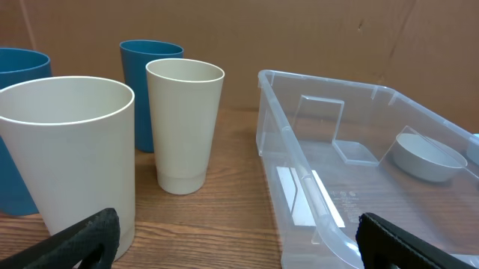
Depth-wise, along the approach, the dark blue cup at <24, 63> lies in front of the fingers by two hundred millimetres.
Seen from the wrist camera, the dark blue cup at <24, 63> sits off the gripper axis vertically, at twenty-seven millimetres up.
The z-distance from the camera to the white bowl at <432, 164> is three hundred seventy-eight millimetres.
